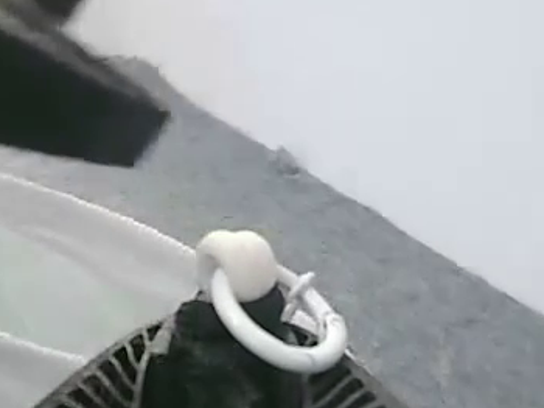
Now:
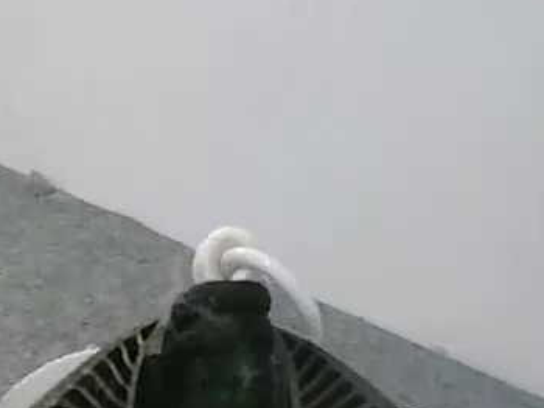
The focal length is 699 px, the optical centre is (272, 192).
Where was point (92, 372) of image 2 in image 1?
on the gripper
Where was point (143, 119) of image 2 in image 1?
[403, 106]
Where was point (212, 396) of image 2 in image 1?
moved
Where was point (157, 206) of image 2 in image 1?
[403, 203]
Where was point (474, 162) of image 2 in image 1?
out of view
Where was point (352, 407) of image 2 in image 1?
on the gripper
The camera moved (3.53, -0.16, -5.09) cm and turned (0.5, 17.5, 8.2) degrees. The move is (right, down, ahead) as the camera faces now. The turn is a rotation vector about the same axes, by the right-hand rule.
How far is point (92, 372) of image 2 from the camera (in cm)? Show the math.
In image 1: it moves with the camera, so can't triangulate
Depth ~ 11.4 cm
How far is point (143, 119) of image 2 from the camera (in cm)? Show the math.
In image 1: (403, 106)
Lens distortion: small
With the camera's turn undone = (403, 106) rotated by (-0.5, -17.5, -8.2) degrees = (175, 110)
Parallax in x = 175 - 143 = 32 px
Pixels from centre = 175 - 272 = -97 px
Depth = (focal length * move right - pixels from centre * move ahead) / parallax = (699 * 3.53 - (-97) * (-5.09)) / 32 = (2467.47 - 493.73) / 32 = 1973.74 / 32 = 61.7 cm
